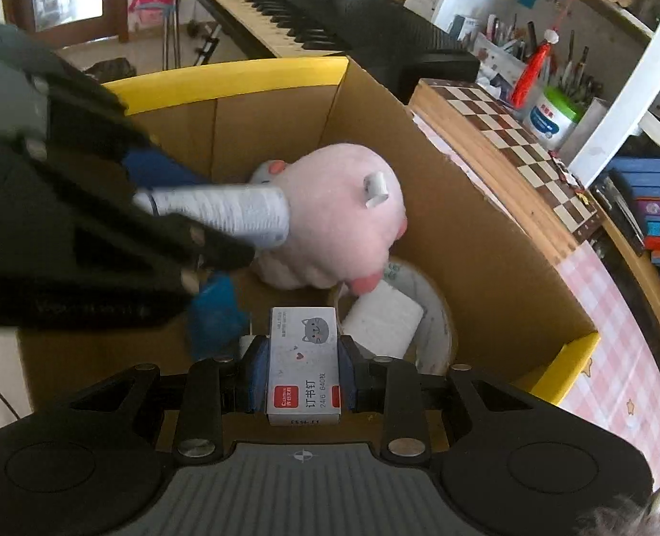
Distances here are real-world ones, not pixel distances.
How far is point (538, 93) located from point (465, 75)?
132 millimetres

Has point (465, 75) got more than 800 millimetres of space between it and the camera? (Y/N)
N

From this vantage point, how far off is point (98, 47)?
1647 millimetres

